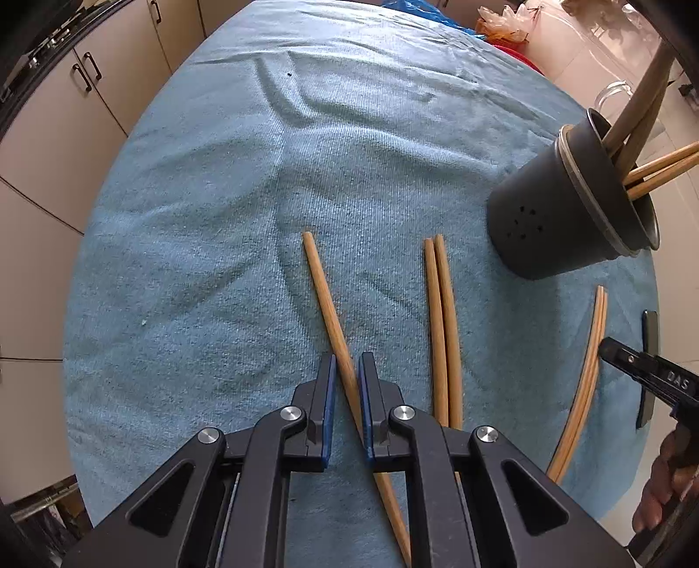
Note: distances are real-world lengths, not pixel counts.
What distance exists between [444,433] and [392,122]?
188 millimetres

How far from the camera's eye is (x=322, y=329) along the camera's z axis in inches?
5.11

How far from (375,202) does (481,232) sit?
72 millimetres

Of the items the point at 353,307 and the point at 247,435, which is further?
the point at 353,307

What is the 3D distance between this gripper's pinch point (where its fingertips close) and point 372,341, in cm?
1.6

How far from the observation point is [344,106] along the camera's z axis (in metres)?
0.16

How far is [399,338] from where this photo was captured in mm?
134

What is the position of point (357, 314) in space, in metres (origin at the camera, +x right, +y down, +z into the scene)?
(0.005, 0.012, 0.133)

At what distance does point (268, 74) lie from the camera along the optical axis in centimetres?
15.9

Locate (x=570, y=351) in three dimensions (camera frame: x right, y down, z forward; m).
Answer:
(0.175, 0.047, 0.153)

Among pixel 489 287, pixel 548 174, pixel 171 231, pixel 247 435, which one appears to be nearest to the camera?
pixel 247 435

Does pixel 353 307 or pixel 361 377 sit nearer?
pixel 361 377

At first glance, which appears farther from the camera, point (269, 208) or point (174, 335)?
point (269, 208)

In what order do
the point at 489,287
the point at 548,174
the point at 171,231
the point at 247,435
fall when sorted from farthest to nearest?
the point at 489,287
the point at 171,231
the point at 548,174
the point at 247,435

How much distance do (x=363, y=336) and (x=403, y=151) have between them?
0.394 ft

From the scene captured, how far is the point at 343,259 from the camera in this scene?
137 millimetres

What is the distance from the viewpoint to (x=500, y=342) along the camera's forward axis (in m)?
0.14

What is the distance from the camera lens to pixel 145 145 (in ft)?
0.43

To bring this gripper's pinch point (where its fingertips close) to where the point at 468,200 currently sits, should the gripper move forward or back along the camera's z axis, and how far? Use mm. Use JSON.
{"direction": "forward", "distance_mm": 29}

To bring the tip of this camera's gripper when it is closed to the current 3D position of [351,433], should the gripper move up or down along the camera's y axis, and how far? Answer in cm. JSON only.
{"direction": "down", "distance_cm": 3.7}

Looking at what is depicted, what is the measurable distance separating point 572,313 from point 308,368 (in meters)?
0.20

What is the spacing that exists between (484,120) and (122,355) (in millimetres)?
322

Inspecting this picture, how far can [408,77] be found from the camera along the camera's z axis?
18.0 centimetres

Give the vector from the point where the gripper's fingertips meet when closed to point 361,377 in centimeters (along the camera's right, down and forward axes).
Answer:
(0.6, 0.0, -2.7)

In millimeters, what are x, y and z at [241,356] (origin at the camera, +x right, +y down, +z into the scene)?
(-51, 32, 121)

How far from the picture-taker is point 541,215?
0.11 metres
